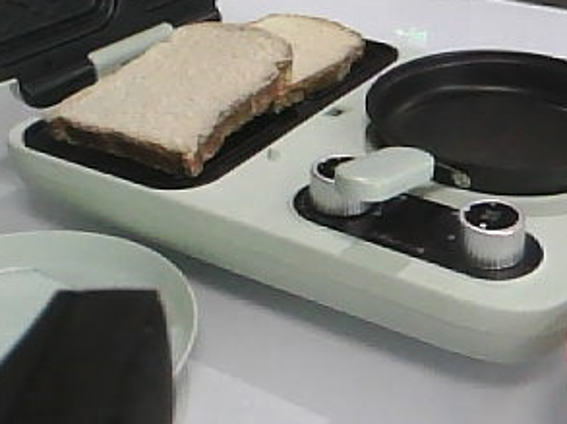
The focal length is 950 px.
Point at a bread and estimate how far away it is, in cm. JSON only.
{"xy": [163, 113], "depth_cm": 54.4}
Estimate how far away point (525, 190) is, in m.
0.497
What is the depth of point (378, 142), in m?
0.558
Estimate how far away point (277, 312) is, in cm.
50.3
